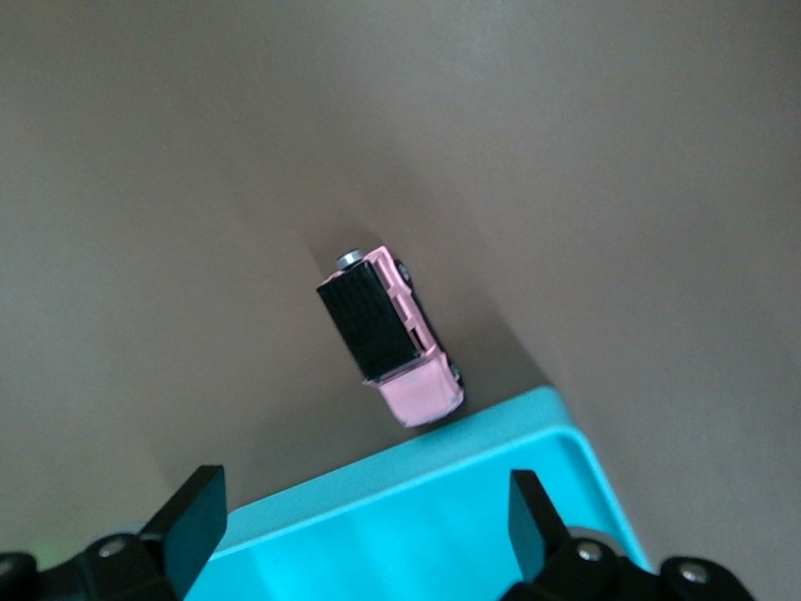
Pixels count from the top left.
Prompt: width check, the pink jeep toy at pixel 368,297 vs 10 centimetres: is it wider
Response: No

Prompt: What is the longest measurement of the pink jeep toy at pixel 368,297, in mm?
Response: Approx. 131 millimetres

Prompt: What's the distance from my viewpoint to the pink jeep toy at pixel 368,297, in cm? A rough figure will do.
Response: Approx. 31 centimetres

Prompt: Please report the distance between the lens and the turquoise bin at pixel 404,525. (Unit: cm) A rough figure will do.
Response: Approx. 38 centimetres

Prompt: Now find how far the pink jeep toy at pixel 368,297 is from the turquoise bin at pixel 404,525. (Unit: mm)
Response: Approx. 192 millimetres

